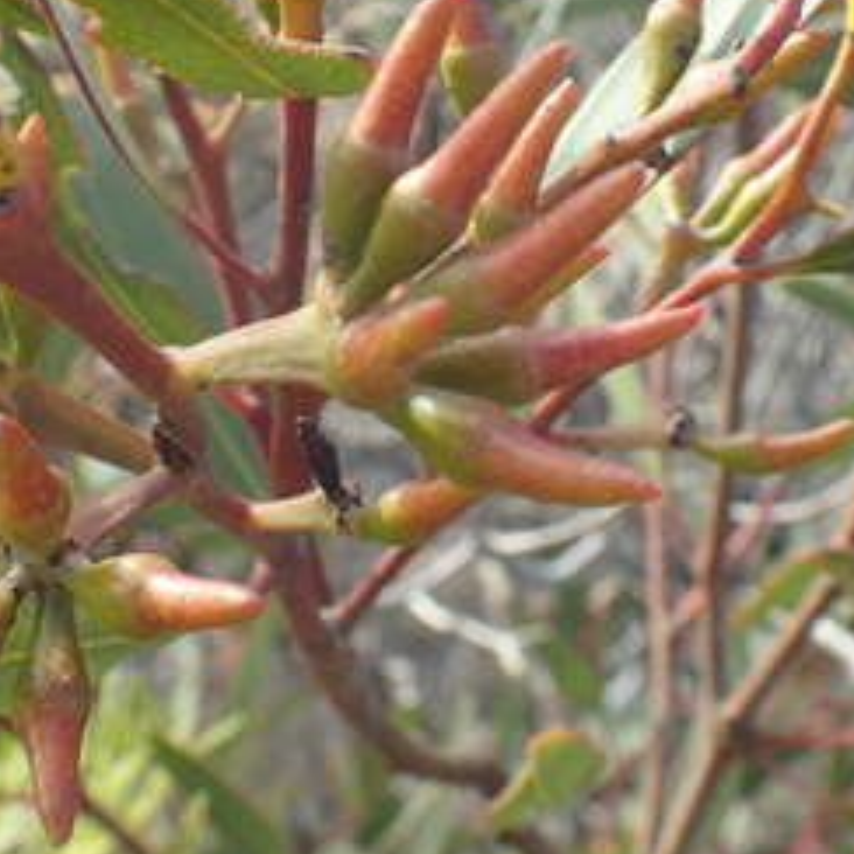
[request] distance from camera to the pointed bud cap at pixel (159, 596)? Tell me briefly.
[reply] Somewhere near 6.8 inches.
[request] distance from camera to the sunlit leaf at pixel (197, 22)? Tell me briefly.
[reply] Somewhere near 7.2 inches.
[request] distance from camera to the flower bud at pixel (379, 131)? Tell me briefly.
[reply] Somewhere near 6.9 inches.
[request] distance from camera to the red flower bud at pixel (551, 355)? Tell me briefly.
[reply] Somewhere near 6.7 inches.
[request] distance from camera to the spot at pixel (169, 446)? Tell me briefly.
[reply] Somewhere near 7.1 inches.
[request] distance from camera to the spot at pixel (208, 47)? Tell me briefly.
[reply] Somewhere near 7.3 inches.
